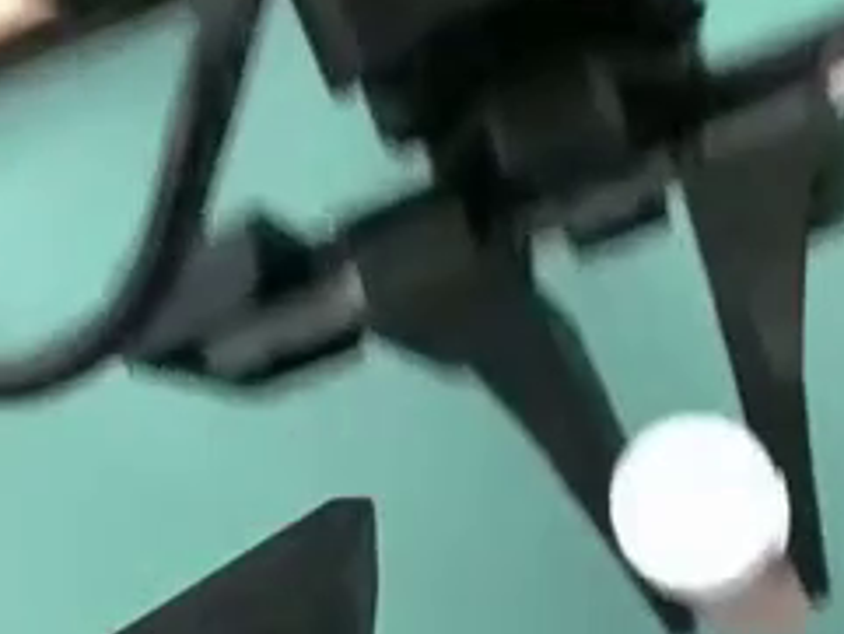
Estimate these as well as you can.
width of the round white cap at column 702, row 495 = 0.027m.
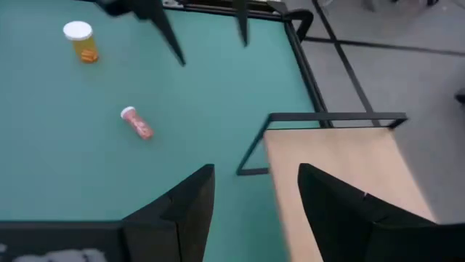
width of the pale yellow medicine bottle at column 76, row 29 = 0.039m.
